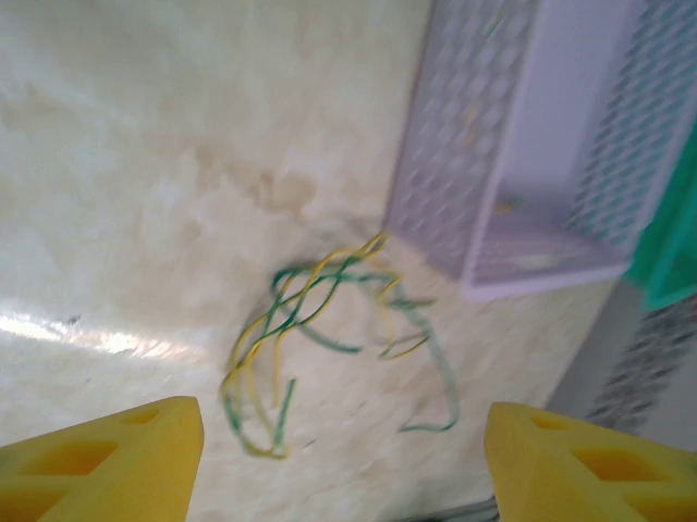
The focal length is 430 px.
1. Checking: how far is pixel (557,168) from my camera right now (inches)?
Around 16.1 inches.
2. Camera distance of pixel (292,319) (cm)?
25.9 centimetres, roughly.
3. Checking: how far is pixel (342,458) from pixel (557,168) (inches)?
They're about 13.3 inches apart.
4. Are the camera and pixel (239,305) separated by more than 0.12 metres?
yes
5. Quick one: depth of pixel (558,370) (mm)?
Approximately 634 millimetres.
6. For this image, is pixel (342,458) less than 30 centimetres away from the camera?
no
